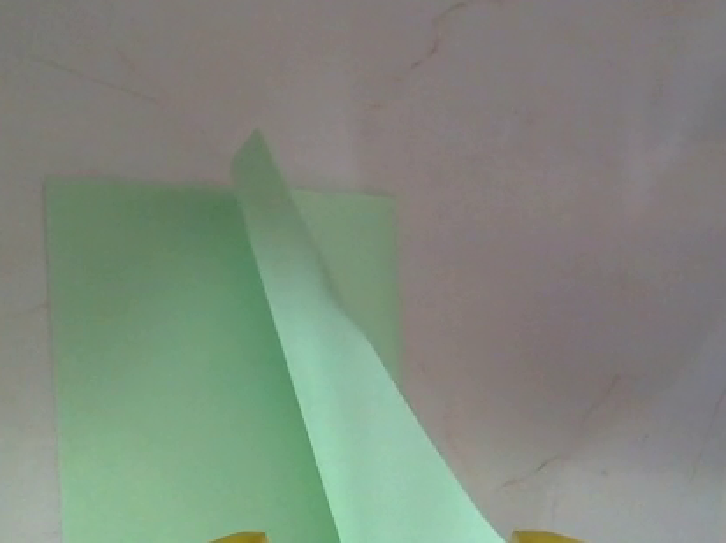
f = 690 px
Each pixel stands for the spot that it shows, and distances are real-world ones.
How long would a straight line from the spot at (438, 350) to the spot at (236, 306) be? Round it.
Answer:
Measured point to point, the spot at (438, 350) and the spot at (236, 306) are 0.08 m apart.
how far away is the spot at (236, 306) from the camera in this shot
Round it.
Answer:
The spot at (236, 306) has a depth from the camera of 0.17 m.
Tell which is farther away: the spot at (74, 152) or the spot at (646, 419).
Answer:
For the spot at (74, 152) versus the spot at (646, 419), the deeper object is the spot at (646, 419).
